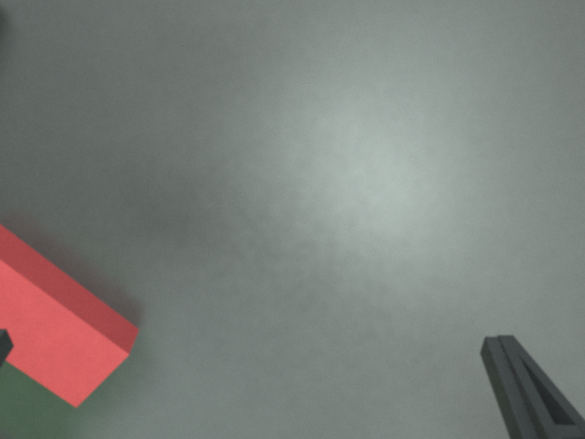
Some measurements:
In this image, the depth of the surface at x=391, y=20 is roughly 12.1 cm.
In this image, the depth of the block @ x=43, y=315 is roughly 12.2 cm.
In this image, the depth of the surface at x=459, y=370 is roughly 15.2 cm.
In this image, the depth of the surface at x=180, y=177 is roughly 12.8 cm.
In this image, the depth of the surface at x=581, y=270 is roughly 14.6 cm.
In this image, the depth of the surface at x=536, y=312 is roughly 14.8 cm.
